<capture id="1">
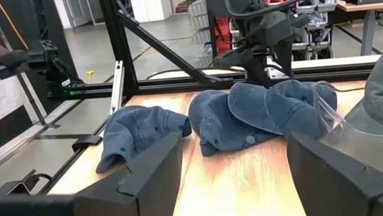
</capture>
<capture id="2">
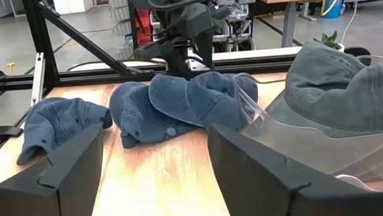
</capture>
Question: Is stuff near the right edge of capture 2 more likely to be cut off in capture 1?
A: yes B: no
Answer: A: yes

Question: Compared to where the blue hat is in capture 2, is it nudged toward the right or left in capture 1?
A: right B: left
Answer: A: right

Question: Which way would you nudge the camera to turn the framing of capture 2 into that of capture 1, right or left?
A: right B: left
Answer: B: left

